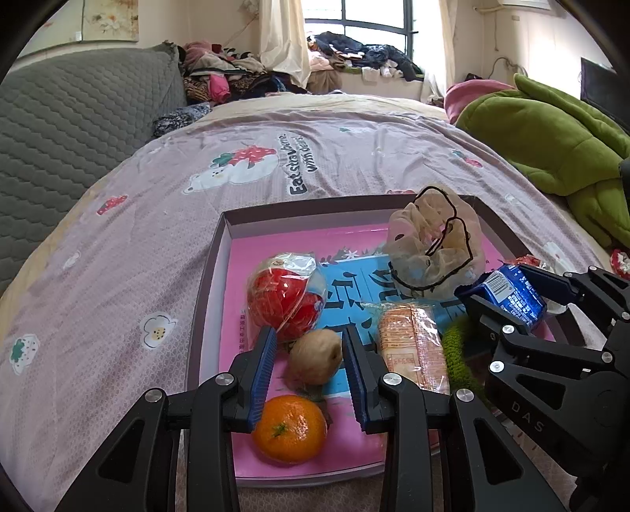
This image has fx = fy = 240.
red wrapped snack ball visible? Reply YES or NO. YES
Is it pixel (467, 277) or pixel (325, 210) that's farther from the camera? Pixel (325, 210) lies farther out.
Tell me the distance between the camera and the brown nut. Maybe 12.2 centimetres.
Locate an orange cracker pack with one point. (414, 347)
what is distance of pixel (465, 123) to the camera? It's roughly 51.0 centimetres from the lens.
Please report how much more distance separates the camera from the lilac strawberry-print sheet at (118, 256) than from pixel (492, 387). Depth difference is 15.2 centimetres.
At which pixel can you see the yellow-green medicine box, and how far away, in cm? There isn't a yellow-green medicine box in this view.
